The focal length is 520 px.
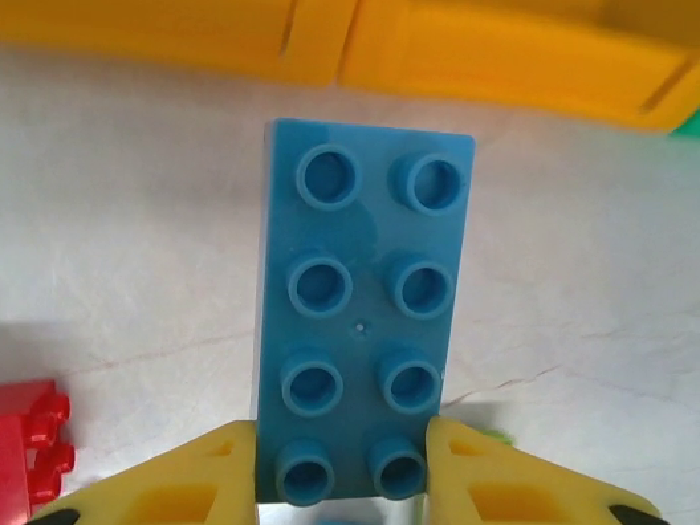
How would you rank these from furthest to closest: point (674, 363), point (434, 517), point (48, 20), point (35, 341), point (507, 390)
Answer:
point (674, 363)
point (507, 390)
point (35, 341)
point (48, 20)
point (434, 517)

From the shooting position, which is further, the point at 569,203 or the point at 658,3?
the point at 569,203

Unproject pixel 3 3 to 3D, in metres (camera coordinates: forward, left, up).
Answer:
(0.119, 0.082, 0.061)

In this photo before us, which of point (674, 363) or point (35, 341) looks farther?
point (674, 363)

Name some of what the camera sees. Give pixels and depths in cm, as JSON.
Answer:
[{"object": "blue brick", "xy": [365, 294], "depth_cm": 8.1}]

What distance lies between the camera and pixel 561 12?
0.20 metres

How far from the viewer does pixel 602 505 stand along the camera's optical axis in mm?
63

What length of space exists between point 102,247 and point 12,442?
61 mm

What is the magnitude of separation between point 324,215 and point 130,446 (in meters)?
0.14

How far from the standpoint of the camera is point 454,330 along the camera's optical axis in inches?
7.84

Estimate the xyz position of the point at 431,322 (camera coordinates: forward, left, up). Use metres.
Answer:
(0.084, -0.013, -0.010)

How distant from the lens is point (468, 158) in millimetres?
81

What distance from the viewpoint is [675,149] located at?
219mm

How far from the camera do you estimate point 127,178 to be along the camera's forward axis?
163 millimetres

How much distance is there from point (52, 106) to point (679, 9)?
0.20m

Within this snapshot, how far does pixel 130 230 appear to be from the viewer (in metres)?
0.17

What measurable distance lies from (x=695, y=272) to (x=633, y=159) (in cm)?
5.9

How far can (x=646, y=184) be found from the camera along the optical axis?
0.22 meters
